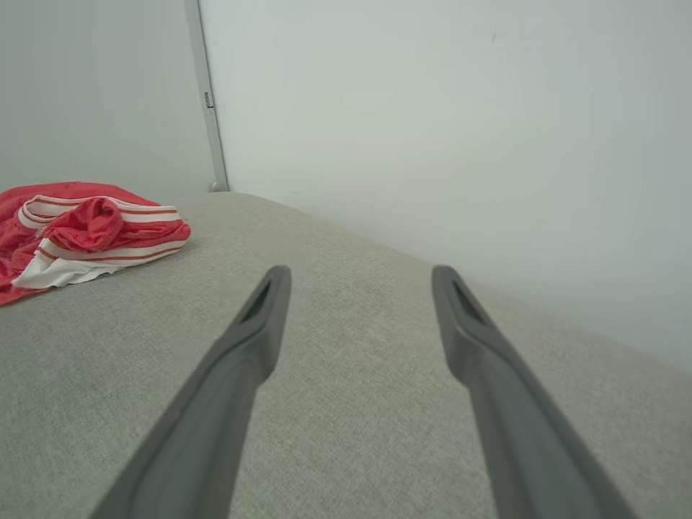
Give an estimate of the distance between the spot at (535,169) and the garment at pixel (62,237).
548 mm
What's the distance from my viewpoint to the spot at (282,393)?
246 mm
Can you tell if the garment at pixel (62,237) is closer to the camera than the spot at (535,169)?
Yes
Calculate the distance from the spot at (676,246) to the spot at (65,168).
999 mm
